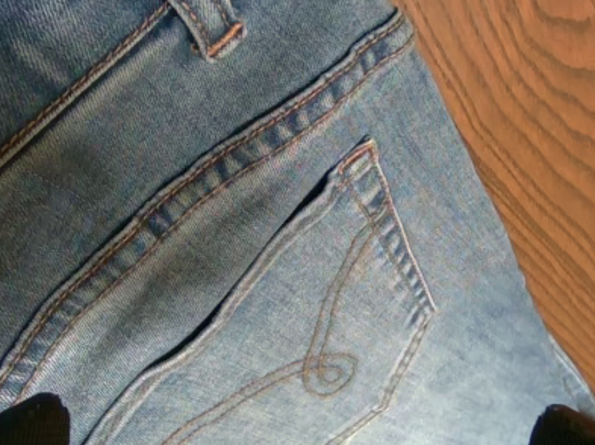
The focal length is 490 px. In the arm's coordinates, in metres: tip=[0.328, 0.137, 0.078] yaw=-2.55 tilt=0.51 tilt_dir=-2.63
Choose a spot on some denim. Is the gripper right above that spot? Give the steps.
Denim: at (158, 221)
Spot straight below the gripper: (170, 238)
Offset right in the image ≈ -0.003 m
Offset up in the image ≈ 0.007 m
Image right, in the arm's axes = (cos(yaw), sin(yaw)) = (cos(-2.55), sin(-2.55)) = (-0.830, -0.558)
Image up, in the arm's axes = (-sin(yaw), cos(yaw)) = (0.558, -0.830)
Move = offset right · image right + offset up · image up = -0.003 · (-0.830, -0.558) + 0.007 · (0.558, -0.830) = (0.006, -0.004) m
Goal = tip + move = (0.328, 0.137) + (0.006, -0.004) = (0.334, 0.133) m
Distance to move = √(0.006² + (-0.004)²) = 0.007 m
Lined up (within 0.02 m)? 0.007 < 0.02, so yes
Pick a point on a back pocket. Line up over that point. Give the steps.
Back pocket: at (282, 377)
Spot straight below the gripper: (170, 238)
Offset right in the image ≈ 0.038 m
Offset up in the image ≈ -0.073 m
Image right, in the arm's axes = (cos(yaw), sin(yaw)) = (cos(-2.55), sin(-2.55)) = (-0.830, -0.558)
Image up, in the arm's axes = (-sin(yaw), cos(yaw)) = (0.558, -0.830)
Move = offset right · image right + offset up · image up = 0.038 · (-0.830, -0.558) + (-0.073) · (0.558, -0.830) = (-0.072, 0.039) m
Goal = tip + move = (0.328, 0.137) + (-0.072, 0.039) = (0.256, 0.176) m
Distance to move = √((-0.072)² + 0.039²) = 0.082 m
Lined up before moving (within 0.02 m)? 0.082 ≥ 0.02, so no
